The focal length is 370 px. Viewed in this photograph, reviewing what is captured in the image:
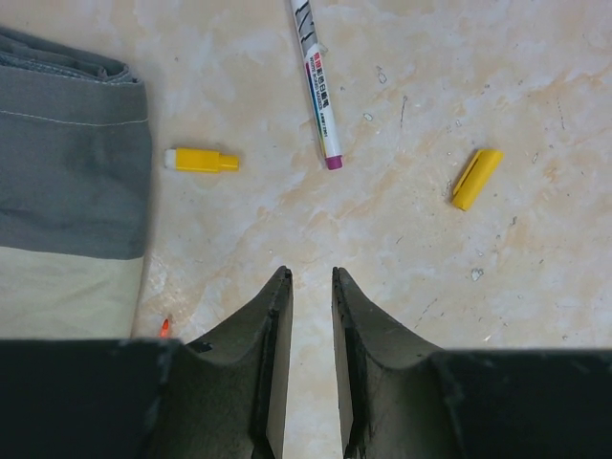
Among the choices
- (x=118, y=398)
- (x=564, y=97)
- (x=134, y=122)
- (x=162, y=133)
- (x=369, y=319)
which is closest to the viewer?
(x=118, y=398)

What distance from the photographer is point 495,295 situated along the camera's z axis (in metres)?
0.260

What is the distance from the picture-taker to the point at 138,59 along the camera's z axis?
20.8 centimetres

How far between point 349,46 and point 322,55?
0.017 m

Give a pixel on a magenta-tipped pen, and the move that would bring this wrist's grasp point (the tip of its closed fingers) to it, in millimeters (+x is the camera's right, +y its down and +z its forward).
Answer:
(317, 86), offset (3, -100, 62)

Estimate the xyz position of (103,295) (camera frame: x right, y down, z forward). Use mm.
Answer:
(-119, 37, 212)

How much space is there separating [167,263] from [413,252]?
0.158 metres

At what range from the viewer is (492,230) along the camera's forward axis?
0.250 m

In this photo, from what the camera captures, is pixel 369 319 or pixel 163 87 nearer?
pixel 369 319

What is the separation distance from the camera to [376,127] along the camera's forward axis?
22.9cm

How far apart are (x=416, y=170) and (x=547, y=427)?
21.9cm

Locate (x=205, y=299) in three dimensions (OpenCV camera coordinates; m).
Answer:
(-0.068, 0.045, 0.238)

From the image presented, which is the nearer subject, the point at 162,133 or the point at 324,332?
the point at 162,133

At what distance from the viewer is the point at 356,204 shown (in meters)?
0.237

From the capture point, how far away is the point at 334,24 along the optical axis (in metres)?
0.215

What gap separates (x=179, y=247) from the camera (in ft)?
0.755

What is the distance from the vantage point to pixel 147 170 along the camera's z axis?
0.209m

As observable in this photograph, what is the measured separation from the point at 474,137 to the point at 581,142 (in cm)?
7.6
